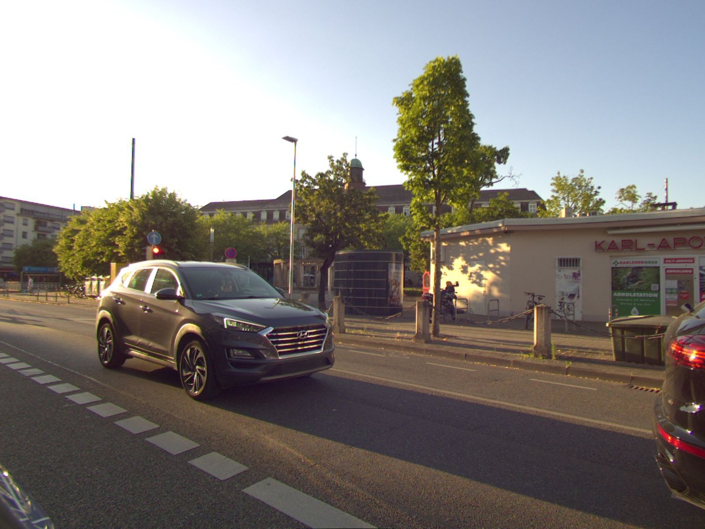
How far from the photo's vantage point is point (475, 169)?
11.7 metres

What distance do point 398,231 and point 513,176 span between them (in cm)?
4479

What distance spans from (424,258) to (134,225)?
2304cm

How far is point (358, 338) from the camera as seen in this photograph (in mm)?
11554

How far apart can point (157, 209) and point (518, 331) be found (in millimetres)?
24437

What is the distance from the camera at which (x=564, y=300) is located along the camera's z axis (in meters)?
17.5

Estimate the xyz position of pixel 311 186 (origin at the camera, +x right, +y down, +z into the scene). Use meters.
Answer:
(-2.09, -3.88, 22.41)

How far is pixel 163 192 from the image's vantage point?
29.4m

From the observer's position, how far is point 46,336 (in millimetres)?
10686

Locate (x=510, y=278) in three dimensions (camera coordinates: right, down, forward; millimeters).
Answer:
(6596, 567, 18279)

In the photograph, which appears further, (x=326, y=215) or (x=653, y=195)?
(x=653, y=195)

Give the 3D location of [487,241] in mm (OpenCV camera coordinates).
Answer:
(5994, -998, 19510)

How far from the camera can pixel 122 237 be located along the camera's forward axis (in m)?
30.9

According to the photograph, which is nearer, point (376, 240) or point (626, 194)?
point (376, 240)

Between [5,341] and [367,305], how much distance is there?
38.4ft

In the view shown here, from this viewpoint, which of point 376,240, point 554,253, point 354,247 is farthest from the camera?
point 376,240

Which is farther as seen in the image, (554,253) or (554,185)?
(554,185)

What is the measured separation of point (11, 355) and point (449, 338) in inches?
368

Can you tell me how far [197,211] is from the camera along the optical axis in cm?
3057

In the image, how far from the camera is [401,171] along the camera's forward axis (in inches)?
436

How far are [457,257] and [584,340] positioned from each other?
10252 mm

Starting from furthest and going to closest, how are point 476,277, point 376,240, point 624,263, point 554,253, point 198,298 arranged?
1. point 376,240
2. point 476,277
3. point 554,253
4. point 624,263
5. point 198,298

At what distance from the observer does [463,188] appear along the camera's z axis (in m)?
11.5
